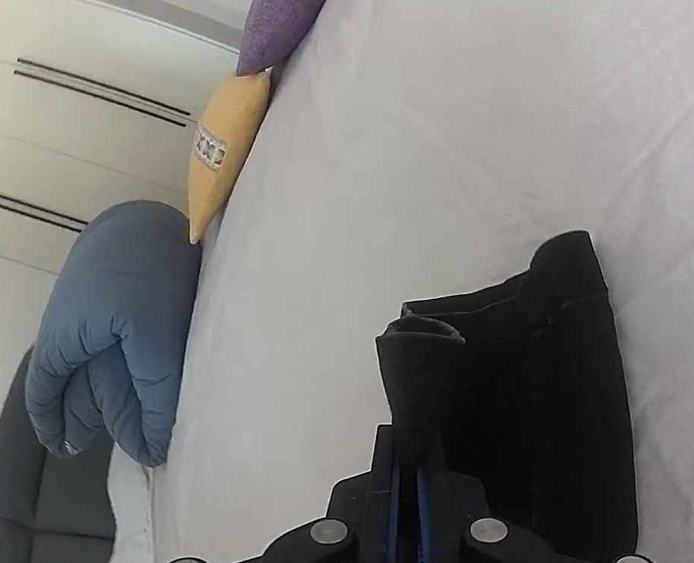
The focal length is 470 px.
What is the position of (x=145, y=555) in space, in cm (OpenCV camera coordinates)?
(-69.6, 86.6, 125.4)

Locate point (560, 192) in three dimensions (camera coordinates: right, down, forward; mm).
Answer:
(88, -39, 181)

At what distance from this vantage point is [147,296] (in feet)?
3.717

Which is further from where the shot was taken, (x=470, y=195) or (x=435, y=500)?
(x=470, y=195)

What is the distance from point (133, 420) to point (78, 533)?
88.9cm

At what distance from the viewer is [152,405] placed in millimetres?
1137

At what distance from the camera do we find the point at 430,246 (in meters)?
0.262

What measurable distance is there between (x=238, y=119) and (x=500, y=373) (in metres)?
1.044

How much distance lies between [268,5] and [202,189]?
49.1cm

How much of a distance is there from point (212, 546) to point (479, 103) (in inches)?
24.75

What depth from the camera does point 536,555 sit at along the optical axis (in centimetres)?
6.3

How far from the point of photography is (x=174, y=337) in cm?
114.2

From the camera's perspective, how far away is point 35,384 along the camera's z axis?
1.063 metres

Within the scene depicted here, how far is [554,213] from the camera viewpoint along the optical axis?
181 mm

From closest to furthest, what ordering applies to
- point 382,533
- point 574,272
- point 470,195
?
point 382,533 < point 574,272 < point 470,195

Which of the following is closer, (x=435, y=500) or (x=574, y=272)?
(x=435, y=500)

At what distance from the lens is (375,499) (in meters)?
0.088
